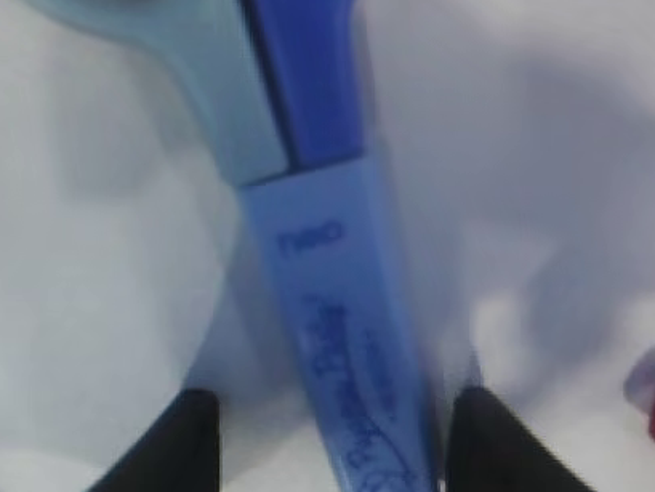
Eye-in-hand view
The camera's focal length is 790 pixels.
In camera coordinates, the blue capped scissors at pixel (324,313) have a depth of 0.106 m.
Seen from the camera, the spot at (124,167) lies at a depth of 0.104 m.
The spot at (186,396) is at a depth of 0.114 m.
As far as I can tell, the spot at (530,178) is 0.108 m from the camera.
The spot at (160,282) has a depth from the camera of 0.111 m.
